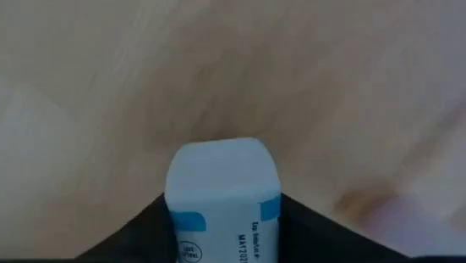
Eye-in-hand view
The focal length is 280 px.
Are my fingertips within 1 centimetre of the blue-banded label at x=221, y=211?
no
